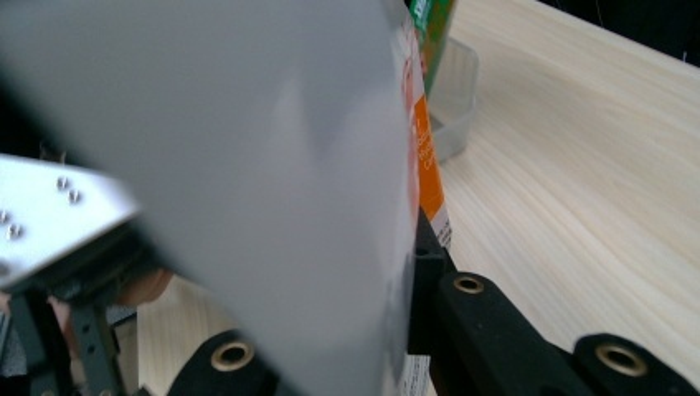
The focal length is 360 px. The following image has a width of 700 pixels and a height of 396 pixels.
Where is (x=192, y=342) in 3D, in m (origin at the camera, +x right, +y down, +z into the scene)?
(-0.127, 0.117, 0.288)

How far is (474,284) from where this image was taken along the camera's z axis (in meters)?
0.071

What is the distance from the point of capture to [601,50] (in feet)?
1.379

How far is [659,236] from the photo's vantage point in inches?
10.55

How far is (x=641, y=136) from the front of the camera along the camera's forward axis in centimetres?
33.0

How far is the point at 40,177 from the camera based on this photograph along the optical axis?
14.8 centimetres

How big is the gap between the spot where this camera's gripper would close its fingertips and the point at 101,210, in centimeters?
12.6

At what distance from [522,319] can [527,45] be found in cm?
49.2

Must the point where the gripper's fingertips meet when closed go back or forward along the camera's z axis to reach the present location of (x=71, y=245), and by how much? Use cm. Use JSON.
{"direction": "forward", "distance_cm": 3.9}

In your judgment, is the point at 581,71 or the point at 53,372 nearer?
the point at 53,372

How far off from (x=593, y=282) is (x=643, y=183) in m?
0.111

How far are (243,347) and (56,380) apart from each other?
16.4 cm

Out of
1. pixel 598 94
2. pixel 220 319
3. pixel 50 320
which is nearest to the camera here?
pixel 50 320

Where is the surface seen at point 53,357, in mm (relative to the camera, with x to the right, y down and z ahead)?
(-137, 74, 165)

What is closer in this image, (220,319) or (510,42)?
(220,319)

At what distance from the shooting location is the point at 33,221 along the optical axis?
0.145 metres

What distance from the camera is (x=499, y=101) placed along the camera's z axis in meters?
0.399

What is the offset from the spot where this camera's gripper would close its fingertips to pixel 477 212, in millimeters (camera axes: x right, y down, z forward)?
(103, 6, 200)

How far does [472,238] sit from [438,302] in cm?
24.3

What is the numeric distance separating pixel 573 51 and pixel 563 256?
291 mm

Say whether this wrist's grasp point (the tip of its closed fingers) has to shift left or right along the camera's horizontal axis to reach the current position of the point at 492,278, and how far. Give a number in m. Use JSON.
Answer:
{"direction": "right", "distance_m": 0.101}

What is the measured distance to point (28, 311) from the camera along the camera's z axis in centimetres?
16.6

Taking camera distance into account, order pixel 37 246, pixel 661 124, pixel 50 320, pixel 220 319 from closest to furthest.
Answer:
pixel 37 246
pixel 50 320
pixel 220 319
pixel 661 124

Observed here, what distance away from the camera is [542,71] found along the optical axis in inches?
16.41

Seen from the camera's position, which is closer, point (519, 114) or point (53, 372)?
point (53, 372)

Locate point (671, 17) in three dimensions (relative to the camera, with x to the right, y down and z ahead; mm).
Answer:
(968, -545, 1078)

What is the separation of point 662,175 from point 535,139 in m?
0.104
